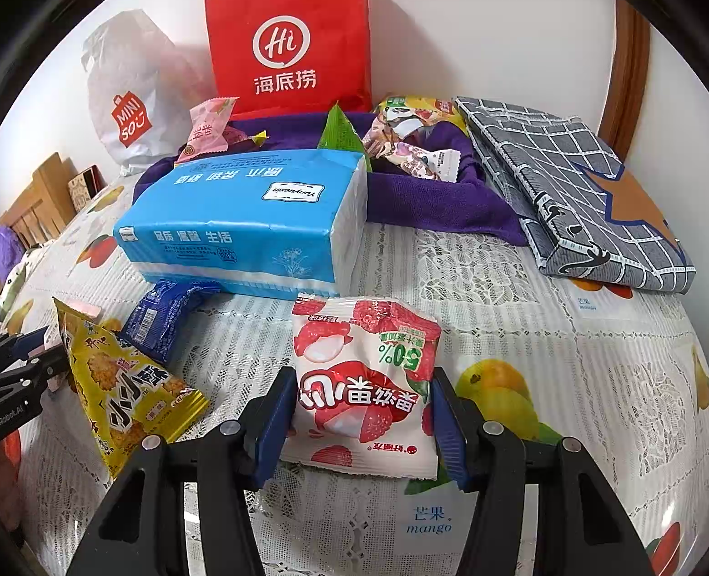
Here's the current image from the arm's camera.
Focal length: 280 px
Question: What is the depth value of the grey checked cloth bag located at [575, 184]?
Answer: About 22.3 cm.

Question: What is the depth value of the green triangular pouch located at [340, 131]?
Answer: About 20.7 cm.

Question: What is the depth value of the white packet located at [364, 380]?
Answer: About 9.6 cm.

